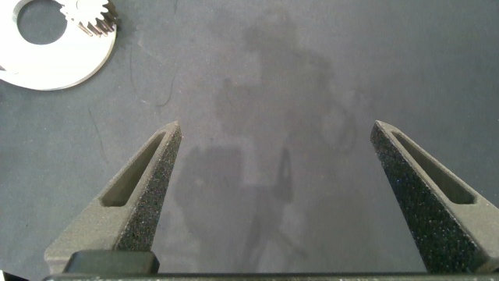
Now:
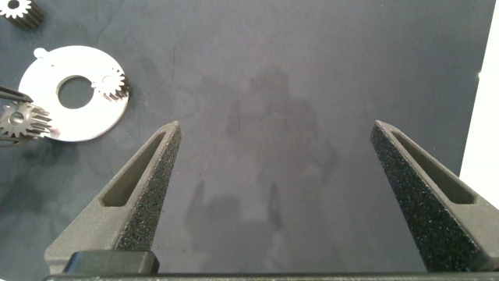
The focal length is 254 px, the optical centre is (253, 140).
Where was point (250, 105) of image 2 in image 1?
[278, 52]
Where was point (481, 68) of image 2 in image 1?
out of view
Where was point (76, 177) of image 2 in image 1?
[50, 137]
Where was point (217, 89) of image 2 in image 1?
[234, 28]
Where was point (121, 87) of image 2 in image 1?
[104, 15]
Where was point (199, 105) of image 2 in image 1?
[211, 49]
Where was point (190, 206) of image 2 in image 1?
[198, 178]
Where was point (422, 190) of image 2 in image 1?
on the gripper
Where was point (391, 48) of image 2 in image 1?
out of view
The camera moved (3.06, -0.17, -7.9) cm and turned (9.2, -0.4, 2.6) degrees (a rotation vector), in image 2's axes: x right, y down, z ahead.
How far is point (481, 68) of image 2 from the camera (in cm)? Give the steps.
In image 1: out of view, so can't triangulate
Depth ≈ 44.7 cm
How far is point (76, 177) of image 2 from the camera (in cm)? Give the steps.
In image 1: (50, 137)
Lens distortion: small
Without the rotation = (50, 137) rotated by (-9.2, 0.4, -2.6) degrees = (51, 187)
Disparity in x = 51 - 76 = -25 px
Pixels from centre = 51 - 253 = -202 px
Depth = (focal length * move right - pixels from centre * move ahead) / disparity = (254 * 3.06 - (-202) * (-7.9)) / (-25) = (777.24 - 1595.8) / (-25) = -818.56 / (-25) = 32.7 cm
